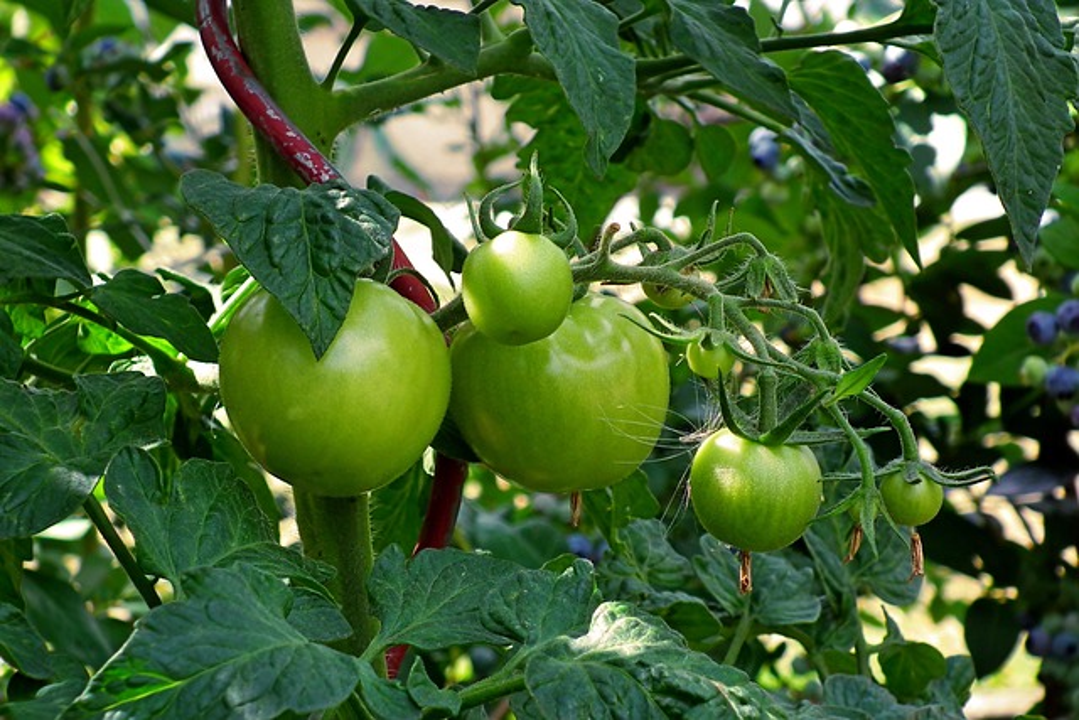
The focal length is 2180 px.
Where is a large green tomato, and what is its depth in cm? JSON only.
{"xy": [336, 392], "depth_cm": 64.4}
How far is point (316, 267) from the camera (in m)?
0.619
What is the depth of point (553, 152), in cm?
96.2
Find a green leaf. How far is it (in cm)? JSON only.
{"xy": [196, 520], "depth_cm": 65.5}
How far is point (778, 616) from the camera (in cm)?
84.2
